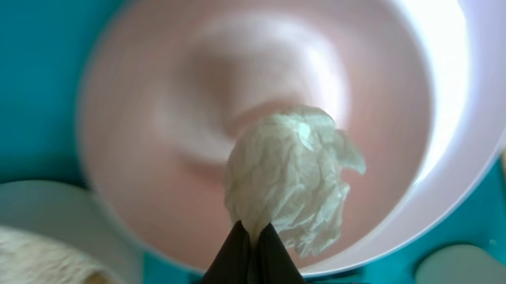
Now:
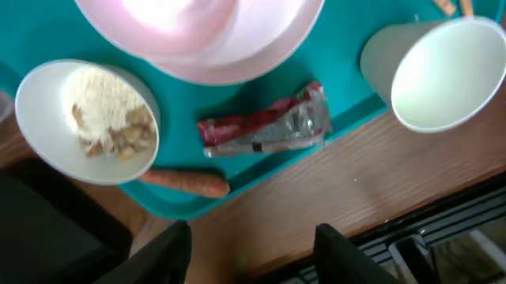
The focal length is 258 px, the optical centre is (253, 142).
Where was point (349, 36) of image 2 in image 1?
[420, 242]
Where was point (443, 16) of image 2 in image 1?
out of view
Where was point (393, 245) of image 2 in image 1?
out of view
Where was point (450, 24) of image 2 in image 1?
out of view
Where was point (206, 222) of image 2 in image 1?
out of view
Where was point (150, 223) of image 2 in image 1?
out of view
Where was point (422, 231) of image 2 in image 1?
out of view
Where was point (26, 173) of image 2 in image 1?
out of view
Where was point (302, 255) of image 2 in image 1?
out of view
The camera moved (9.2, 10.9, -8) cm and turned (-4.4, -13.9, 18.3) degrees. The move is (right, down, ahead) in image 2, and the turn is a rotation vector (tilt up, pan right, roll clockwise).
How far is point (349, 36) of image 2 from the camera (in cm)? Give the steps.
Same point in image 1: (420, 242)
Lens distortion: small
With the camera's turn undone = (420, 242) rotated by (4.4, 13.9, -18.3) degrees = (549, 161)
Disparity in x = 549 - 349 = 200 px
Pixels from centre = 549 - 253 = 296 px
Depth = (focal length × move right - pixels from centre × move ahead) / disparity = (258 × 9.2 - 296 × (-8)) / 200 = (2373.6 - (-2368)) / 200 = 4741.6 / 200 = 23.7 cm
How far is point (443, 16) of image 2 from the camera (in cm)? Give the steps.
Same point in image 1: out of view, so can't triangulate
Depth by eye ≈ 22.7 cm
